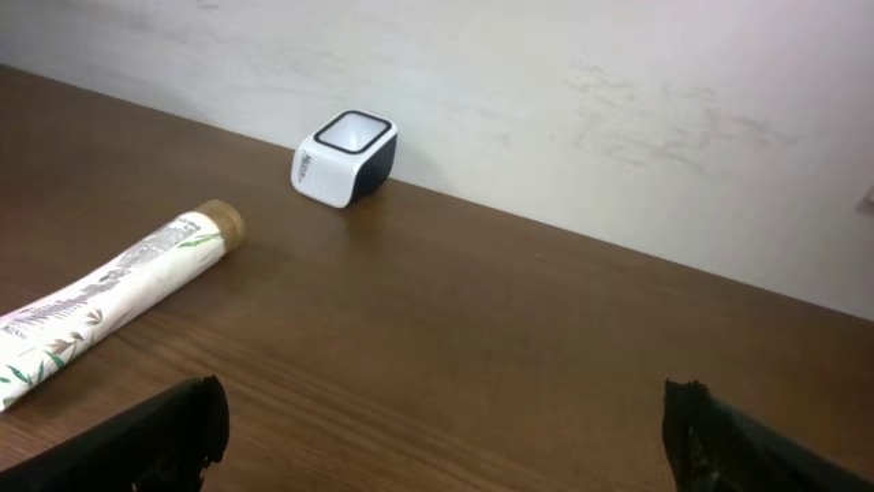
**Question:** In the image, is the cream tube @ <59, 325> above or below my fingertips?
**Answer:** Above.

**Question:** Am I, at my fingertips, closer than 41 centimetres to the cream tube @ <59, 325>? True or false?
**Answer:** True.

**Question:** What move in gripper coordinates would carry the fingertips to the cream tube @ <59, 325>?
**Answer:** Left: 23.2 centimetres, down: 8.7 centimetres and forward: 15.2 centimetres.

